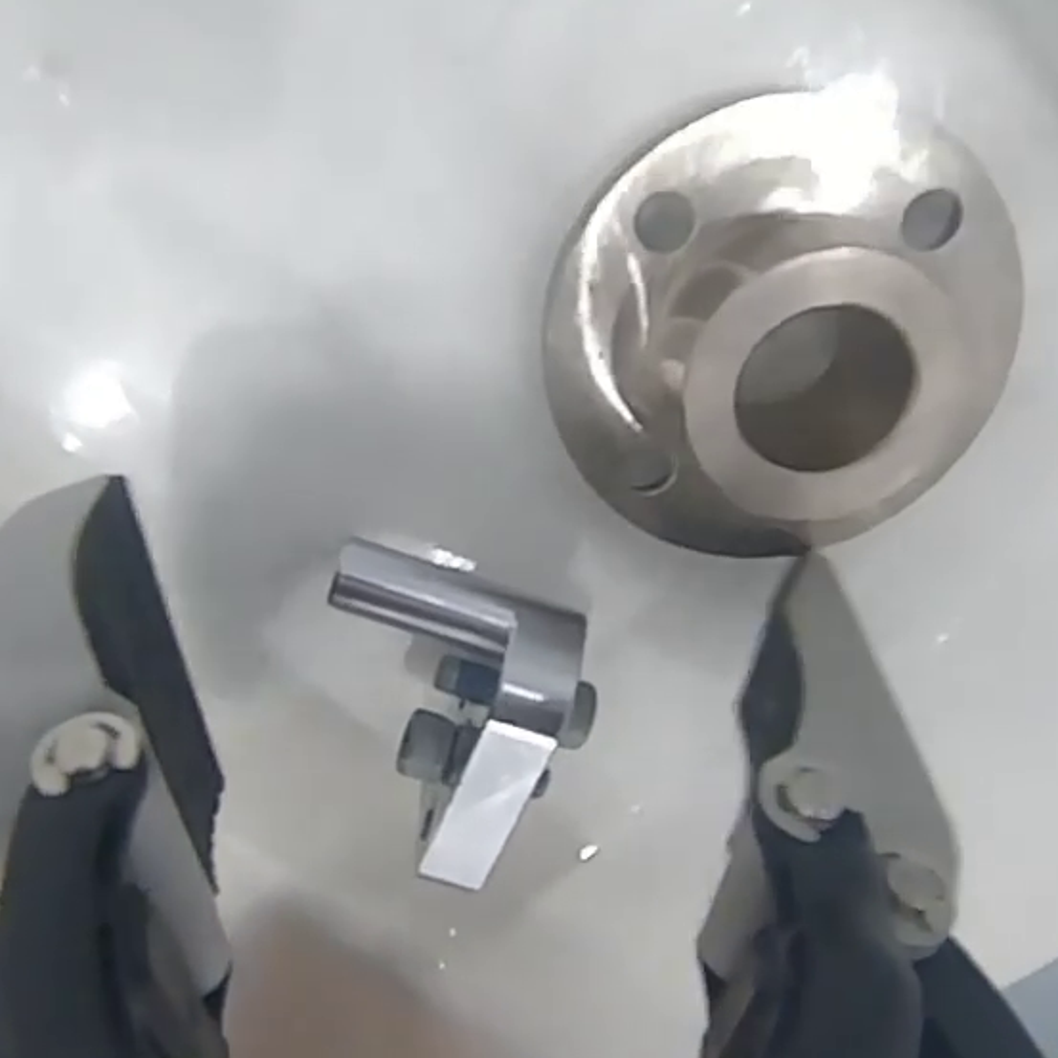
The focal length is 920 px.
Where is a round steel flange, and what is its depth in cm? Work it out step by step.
Location: (783, 316)
Edge pixels: (606, 499), (959, 146)
Size in the image = √((959 - 606)² + (499 - 146)²) = 499 px
Real size ≈ 5.8 cm
Distance = focal length × real size / size in the image = 920 × 5.8 / 499 = 10.7 cm
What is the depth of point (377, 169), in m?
0.107
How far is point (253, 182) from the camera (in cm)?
10.8
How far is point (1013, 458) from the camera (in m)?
0.120
